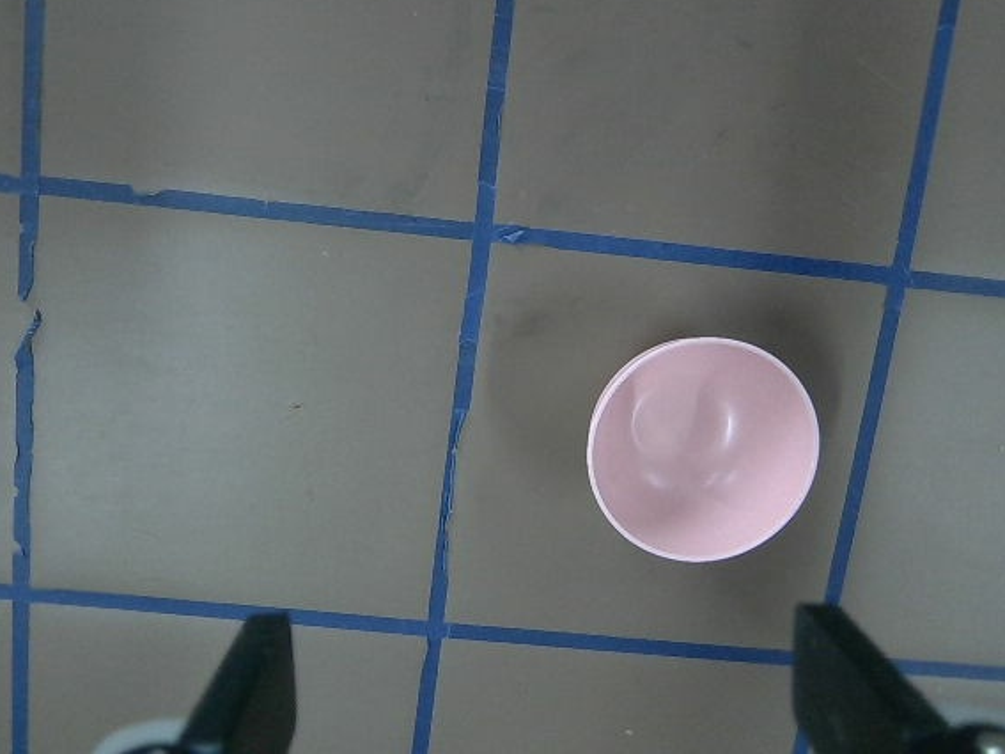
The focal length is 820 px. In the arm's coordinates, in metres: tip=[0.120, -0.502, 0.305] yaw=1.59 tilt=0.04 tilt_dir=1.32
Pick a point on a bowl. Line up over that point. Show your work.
Bowl: pixel (704, 439)
Where the gripper would land: (481, 371)
Gap right in the image: about 0.127 m
Gap up in the image: about -0.042 m
Image right, in the arm's axes = (cos(yaw), sin(yaw)) = (cos(1.59), sin(1.59)) = (-0.019, 1.000)
Image up, in the arm's axes = (-sin(yaw), cos(yaw)) = (-1.000, -0.019)
Move = gap right * image right + gap up * image up = 0.127 * (-0.019, 1.000) + (-0.042) * (-1.000, -0.019) = (0.040, 0.128) m
Target = tip + move = (0.120, -0.502) + (0.040, 0.128) = (0.160, -0.374) m
Distance to move = sqrt(0.040^2 + 0.128^2) = 0.134 m
Lined up before moving (within 0.02 m)? 0.134 >= 0.02, so no
